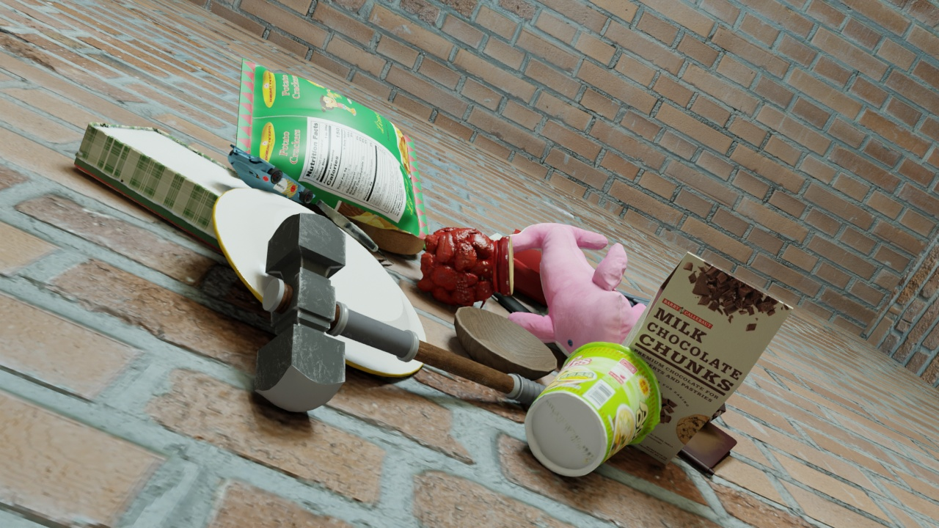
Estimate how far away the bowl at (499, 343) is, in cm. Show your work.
Edges: (454, 325), (557, 366)
True size parallel to the image plane ≈ 11.4 cm
Size in pixels = √((557 − 454)² + (366 − 325)²) = 111 px
Focal length ≈ 670 px
Distance = focal length × true size / size in pixels = 670 × 11.4 / 111 = 68.8 cm
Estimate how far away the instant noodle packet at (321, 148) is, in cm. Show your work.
Edges: (244, 59), (423, 236)
True size parallel to the image plane ≈ 31.2 cm
Size in pixels = √((423 − 244)² + (236 − 59)²) = 252 px
Distance = focal length × true size / size in pixels = 670 × 31.2 / 252 = 83.0 cm
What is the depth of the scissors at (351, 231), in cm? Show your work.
Edges: (318, 200), (391, 264)
True size parallel to the image plane ≈ 10.9 cm
Size in pixels = √((391 − 318)² + (264 − 200)²) = 97 px
Distance = focal length × true size / size in pixels = 670 × 10.9 / 97 = 75.3 cm
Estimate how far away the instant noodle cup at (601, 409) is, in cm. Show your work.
Edges: (643, 360), (540, 463)
True size parallel to the image plane ≈ 12.4 cm
Size in pixels = √((643 − 540)² + (463 − 360)²) = 146 px
Distance = focal length × true size / size in pixels = 670 × 12.4 / 146 = 56.9 cm
